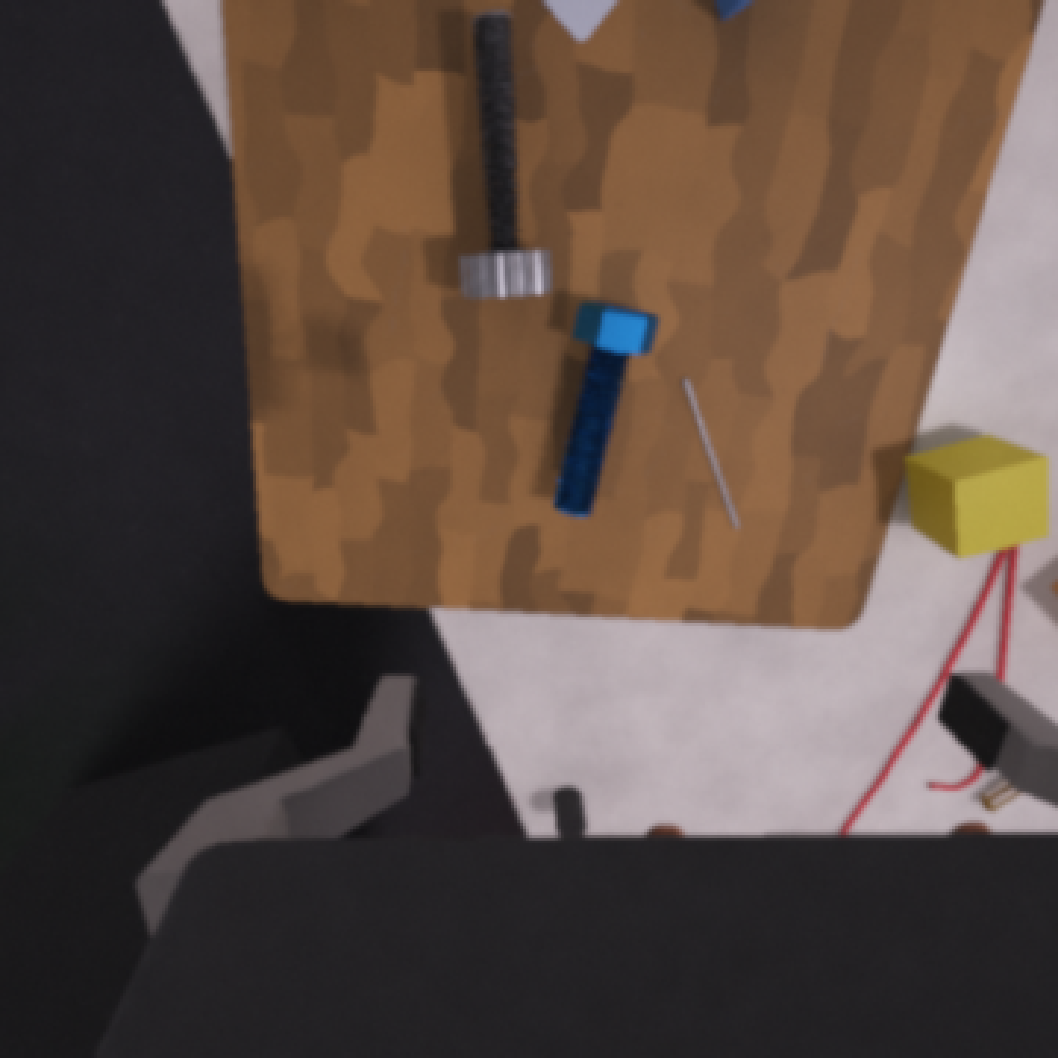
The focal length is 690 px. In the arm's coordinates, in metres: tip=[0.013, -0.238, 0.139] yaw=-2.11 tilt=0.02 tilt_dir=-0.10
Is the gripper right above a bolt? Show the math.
Bolt: pixel (598, 398)
Where the gripper would land: (568, 423)
Offset right in the image ≈ 0.010 m
Offset up in the image ≈ 0.016 m
Image right, in the arm's axes = (cos(yaw), sin(yaw)) = (cos(-2.11), sin(-2.11)) = (-0.513, -0.858)
Image up, in the arm's axes = (-sin(yaw), cos(yaw)) = (0.858, -0.513)
Move = offset right × image right + offset up × image up = 0.010 × (-0.513, -0.858) + 0.016 × (0.858, -0.513) = (0.009, -0.017) m
Goal = tip + move = (0.013, -0.238) + (0.009, -0.017) = (0.022, -0.255) m
Length of the move = √(0.009² + (-0.017)²) = 0.019 m
Lined up (within 0.02 m)? 0.019 < 0.02, so yes
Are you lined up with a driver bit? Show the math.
Driver bit: pixel (709, 451)
Where the gripper would land: (568, 423)
Offset right in the image ≈ 0.068 m
Offset up in the image ≈ -0.014 m
Image right, in the arm's axes = (cos(yaw), sin(yaw)) = (cos(-2.11), sin(-2.11)) = (-0.513, -0.858)
Image up, in the arm's axes = (-sin(yaw), cos(yaw)) = (0.858, -0.513)
Move = offset right × image right + offset up × image up = 0.068 × (-0.513, -0.858) + (-0.014) × (0.858, -0.513) = (-0.047, -0.051) m
Goal = tip + move = (0.013, -0.238) + (-0.047, -0.051) = (-0.034, -0.289) m
Length of the move = √((-0.047)² + (-0.051)²) = 0.069 m
Lined up (within 0.02 m)? 0.069 ≥ 0.02, so no
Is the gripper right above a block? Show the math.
Block: pixel (980, 495)
Where the gripper would land: (568, 423)
Offset right in the image ≈ 0.178 m
Offset up in the image ≈ -0.024 m
Image right, in the arm's axes = (cos(yaw), sin(yaw)) = (cos(-2.11), sin(-2.11)) = (-0.513, -0.858)
Image up, in the arm's axes = (-sin(yaw), cos(yaw)) = (0.858, -0.513)
Move = offset right × image right + offset up × image up = 0.178 × (-0.513, -0.858) + (-0.024) × (0.858, -0.513) = (-0.112, -0.140) m
Goal = tip + move = (0.013, -0.238) + (-0.112, -0.140) = (-0.099, -0.378) m
Length of the move = √((-0.112)² + (-0.140)²) = 0.179 m
Lined up (within 0.02 m)? 0.179 ≥ 0.02, so no
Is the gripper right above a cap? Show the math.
Cap: pixel (568, 812)
Where the gripper would land: (568, 423)
Offset right in the image ≈ 0.006 m
Offset up in the image ≈ -0.225 m
Image right, in the arm's axes = (cos(yaw), sin(yaw)) = (cos(-2.11), sin(-2.11)) = (-0.513, -0.858)
Image up, in the arm's axes = (-sin(yaw), cos(yaw)) = (0.858, -0.513)
Move = offset right × image right + offset up × image up = 0.006 × (-0.513, -0.858) + (-0.225) × (0.858, -0.513) = (-0.196, 0.110) m
Goal = tip + move = (0.013, -0.238) + (-0.196, 0.110) = (-0.183, -0.128) m
Length of the move = √((-0.196)² + 0.110²) = 0.225 m
Lined up (within 0.02 m)? 0.225 ≥ 0.02, so no
